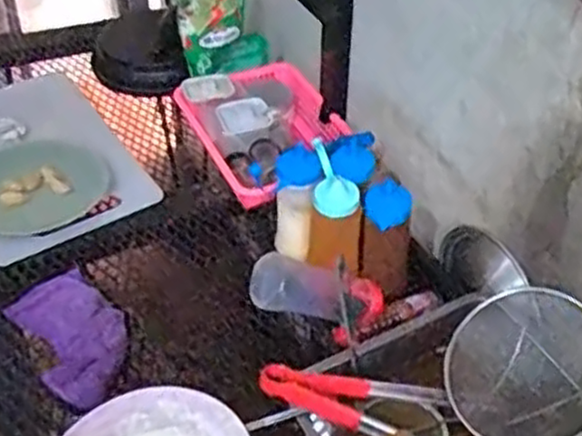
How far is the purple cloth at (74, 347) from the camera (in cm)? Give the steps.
Edges: (34, 286), (101, 403)
Actual size ~ 16.9 cm
Size in pixels = sqrt((101 - 34)**2 + (403 - 286)**2) = 135 px
Focal length ~ 730 px
Distance = focal length * actual size / size in pixels = 730 * 16.9 / 135 = 91.4 cm
